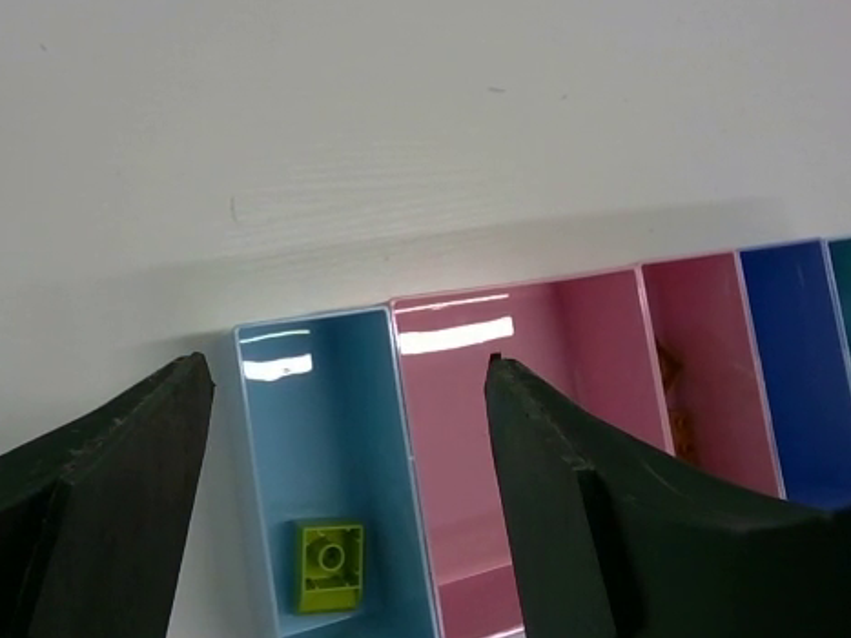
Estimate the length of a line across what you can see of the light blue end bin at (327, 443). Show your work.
Actual span ≈ 7.7 cm
Edge pixels: (251, 523), (416, 496)
Span in the image = √((416 - 251)² + (523 - 496)²) = 167 px
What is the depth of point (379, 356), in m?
0.347
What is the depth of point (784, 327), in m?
0.475
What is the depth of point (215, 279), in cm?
38.2
